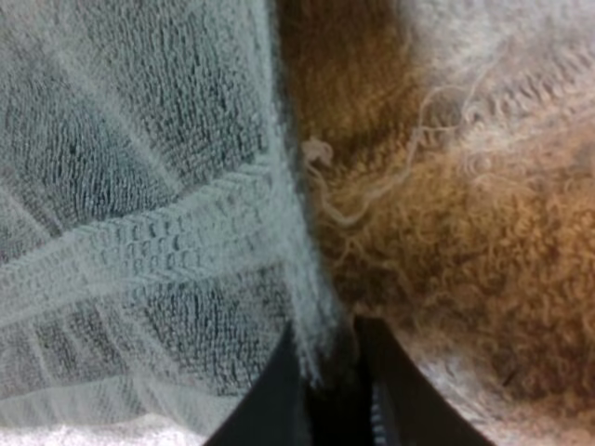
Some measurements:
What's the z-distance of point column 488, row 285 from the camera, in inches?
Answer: 4.4 in
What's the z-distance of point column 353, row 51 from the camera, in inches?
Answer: 4.6 in
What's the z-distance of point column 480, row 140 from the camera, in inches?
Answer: 4.3 in
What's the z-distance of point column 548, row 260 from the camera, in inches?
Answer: 4.2 in
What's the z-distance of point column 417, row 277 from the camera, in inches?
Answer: 4.6 in
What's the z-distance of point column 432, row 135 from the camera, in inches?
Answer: 4.5 in
